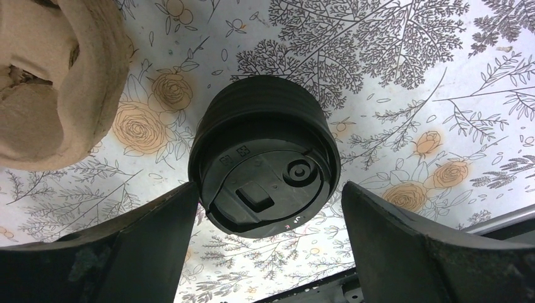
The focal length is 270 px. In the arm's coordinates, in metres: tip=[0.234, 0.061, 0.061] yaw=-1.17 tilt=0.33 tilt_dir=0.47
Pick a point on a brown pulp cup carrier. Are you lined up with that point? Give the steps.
Brown pulp cup carrier: at (64, 44)
Where the gripper would land: (268, 188)
Error right in the image: about -0.109 m
Error up in the image: about 0.069 m
Image right, in the arm's axes = (cos(yaw), sin(yaw)) = (cos(-1.17), sin(-1.17)) = (0.390, -0.921)
Image up, in the arm's axes = (-sin(yaw), cos(yaw)) = (0.921, 0.390)
Move = error right * image right + error up * image up = -0.109 * (0.390, -0.921) + 0.069 * (0.921, 0.390) = (0.021, 0.127) m
Goal = tip + move = (0.234, 0.061) + (0.021, 0.127) = (0.255, 0.188) m
Length of the move = sqrt(0.021^2 + 0.127^2) = 0.129 m
Lined up (within 0.02 m)? 0.129 >= 0.02, so no
